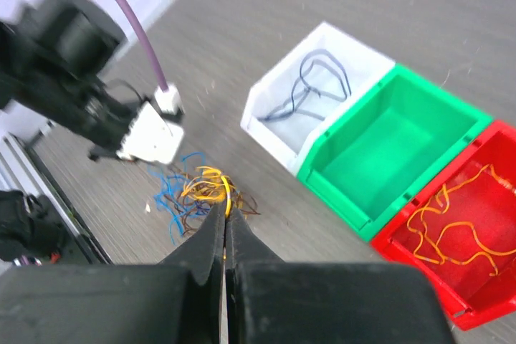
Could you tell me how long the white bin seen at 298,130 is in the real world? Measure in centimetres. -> close to 18.5 centimetres
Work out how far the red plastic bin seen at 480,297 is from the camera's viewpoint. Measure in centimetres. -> Approximately 31.8 centimetres.
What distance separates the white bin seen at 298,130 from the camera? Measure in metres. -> 0.470 metres.
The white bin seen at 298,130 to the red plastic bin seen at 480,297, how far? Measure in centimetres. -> Roughly 29.2 centimetres.
